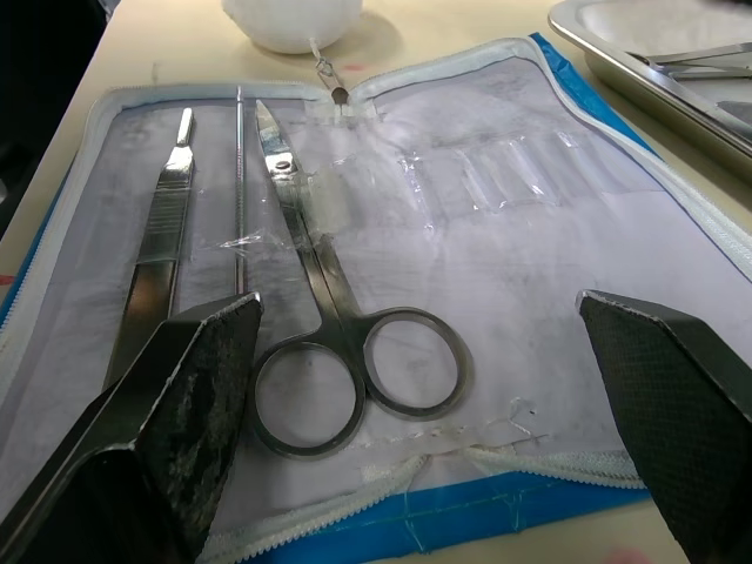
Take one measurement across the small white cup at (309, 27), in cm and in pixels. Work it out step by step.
Real size ≈ 5.2 cm
Edges: (239, 27), (349, 27)
Size in pixels = 349 − 239 = 110 px
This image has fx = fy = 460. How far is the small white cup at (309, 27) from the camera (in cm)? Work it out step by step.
Depth = focal length × real size ÷ size in pixels = 460 × 5.2 ÷ 110 = 21.7 cm
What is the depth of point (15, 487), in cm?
7.7
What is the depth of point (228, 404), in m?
0.08
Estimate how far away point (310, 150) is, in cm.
15.0
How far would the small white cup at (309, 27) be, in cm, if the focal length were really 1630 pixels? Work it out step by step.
Depth = focal length × real size ÷ size in pixels = 1630 × 5.2 ÷ 110 = 77.1 cm
